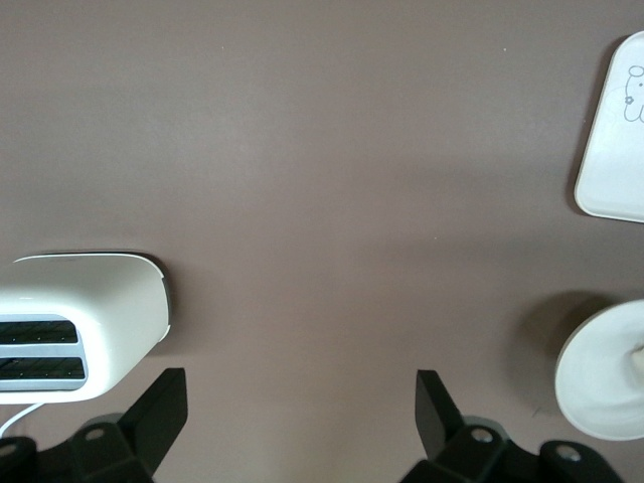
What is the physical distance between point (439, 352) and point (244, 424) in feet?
1.036

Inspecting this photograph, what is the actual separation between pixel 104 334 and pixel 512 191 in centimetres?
51.1

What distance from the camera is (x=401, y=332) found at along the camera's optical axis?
557 millimetres

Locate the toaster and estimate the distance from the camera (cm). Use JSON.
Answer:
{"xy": [82, 322], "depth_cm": 38.6}

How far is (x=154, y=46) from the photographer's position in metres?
0.476

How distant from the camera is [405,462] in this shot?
1.994 ft

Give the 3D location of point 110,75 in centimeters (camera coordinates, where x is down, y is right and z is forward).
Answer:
(-21.3, -26.9, 48.4)

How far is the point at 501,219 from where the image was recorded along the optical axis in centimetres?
51.7

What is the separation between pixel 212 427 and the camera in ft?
1.969

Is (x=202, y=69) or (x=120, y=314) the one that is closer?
(x=120, y=314)

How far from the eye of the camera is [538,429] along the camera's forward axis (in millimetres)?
591

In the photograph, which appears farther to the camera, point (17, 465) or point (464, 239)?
point (464, 239)

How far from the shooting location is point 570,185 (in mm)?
506

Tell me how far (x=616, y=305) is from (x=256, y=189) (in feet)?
1.692

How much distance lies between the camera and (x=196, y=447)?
609 millimetres

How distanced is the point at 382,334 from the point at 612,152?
14.95 inches

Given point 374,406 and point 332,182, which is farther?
point 374,406

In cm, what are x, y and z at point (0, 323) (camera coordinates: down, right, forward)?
(8.7, -36.5, 43.5)
